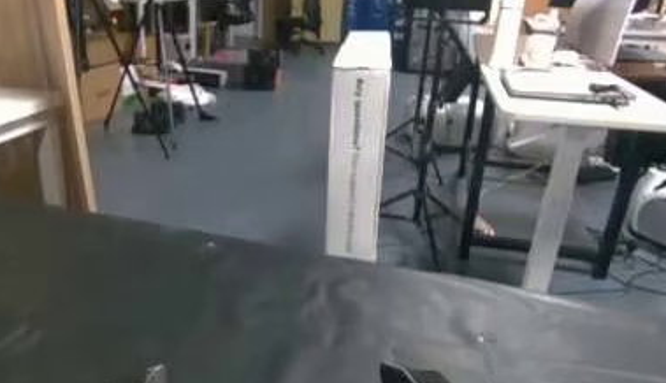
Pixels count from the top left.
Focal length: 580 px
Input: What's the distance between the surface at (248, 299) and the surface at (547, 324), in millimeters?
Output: around 260 millimeters
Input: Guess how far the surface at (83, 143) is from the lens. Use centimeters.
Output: around 122.3 centimeters
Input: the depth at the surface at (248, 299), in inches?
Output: around 20.4 inches
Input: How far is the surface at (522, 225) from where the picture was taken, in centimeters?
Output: around 271.5 centimeters
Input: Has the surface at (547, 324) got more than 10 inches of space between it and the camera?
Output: yes
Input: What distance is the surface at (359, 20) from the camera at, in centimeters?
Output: around 725.6 centimeters
